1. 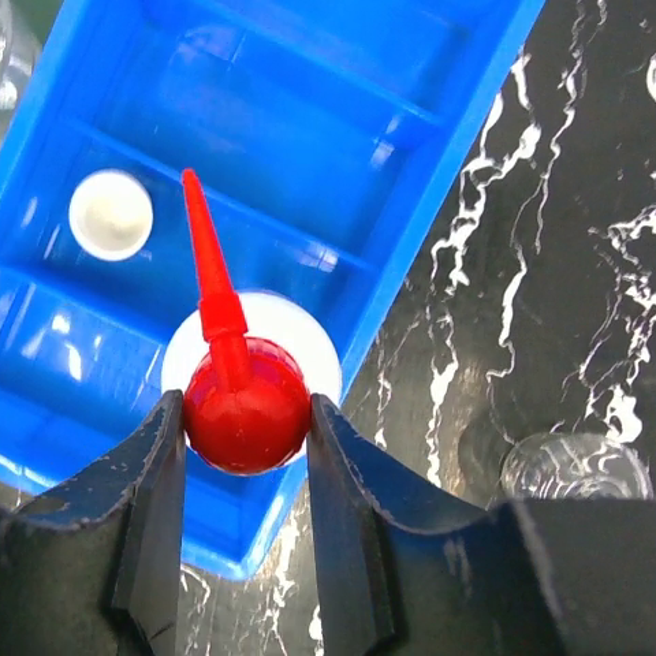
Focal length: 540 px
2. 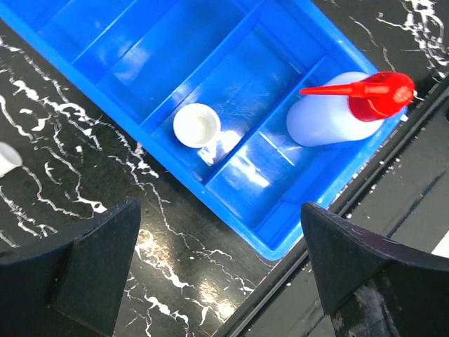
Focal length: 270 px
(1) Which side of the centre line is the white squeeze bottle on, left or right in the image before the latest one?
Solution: Left.
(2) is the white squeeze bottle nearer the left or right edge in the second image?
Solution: Right.
